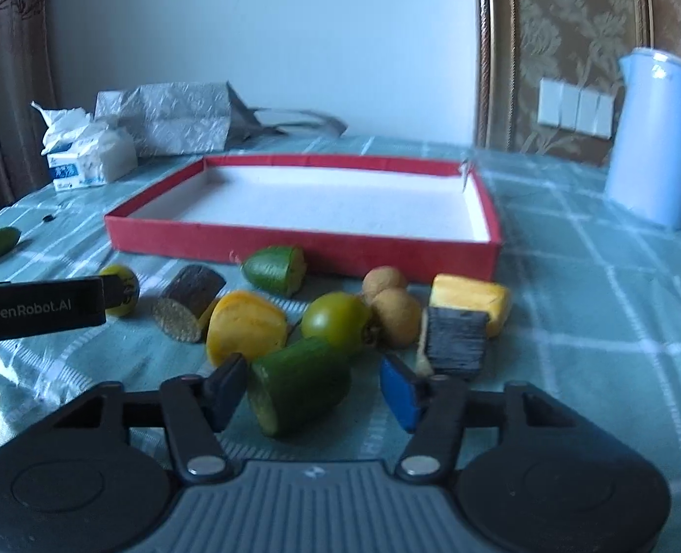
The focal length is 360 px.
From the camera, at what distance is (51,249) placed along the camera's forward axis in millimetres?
299

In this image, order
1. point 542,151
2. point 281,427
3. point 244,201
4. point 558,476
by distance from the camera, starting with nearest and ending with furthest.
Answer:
point 558,476 → point 281,427 → point 244,201 → point 542,151

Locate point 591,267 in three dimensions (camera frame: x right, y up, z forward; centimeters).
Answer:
(21.8, 0.7, 26.3)

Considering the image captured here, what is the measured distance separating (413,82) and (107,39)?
865mm

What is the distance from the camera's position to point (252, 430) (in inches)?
5.86

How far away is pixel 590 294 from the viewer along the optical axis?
232 millimetres

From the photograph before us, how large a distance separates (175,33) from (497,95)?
0.774 m

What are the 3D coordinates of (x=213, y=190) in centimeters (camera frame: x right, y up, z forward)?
(-14.7, 10.1, 39.9)

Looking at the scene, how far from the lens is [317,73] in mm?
716

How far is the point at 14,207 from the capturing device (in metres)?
0.420

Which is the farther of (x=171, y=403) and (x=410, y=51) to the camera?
(x=410, y=51)

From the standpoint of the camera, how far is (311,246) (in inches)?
9.33

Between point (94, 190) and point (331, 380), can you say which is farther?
point (94, 190)

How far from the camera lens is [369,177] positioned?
0.395 metres

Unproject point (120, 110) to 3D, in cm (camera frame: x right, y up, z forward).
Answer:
(-38.4, 29.6, 51.3)

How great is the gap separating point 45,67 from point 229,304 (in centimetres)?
125.6

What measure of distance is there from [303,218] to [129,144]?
38.8 centimetres

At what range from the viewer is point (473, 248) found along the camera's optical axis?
0.221m

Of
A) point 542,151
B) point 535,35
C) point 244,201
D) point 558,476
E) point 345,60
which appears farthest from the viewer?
point 345,60

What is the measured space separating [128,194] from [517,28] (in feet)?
2.378

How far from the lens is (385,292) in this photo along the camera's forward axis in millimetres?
197

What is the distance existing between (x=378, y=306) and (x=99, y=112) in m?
0.653

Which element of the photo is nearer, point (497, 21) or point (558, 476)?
point (558, 476)
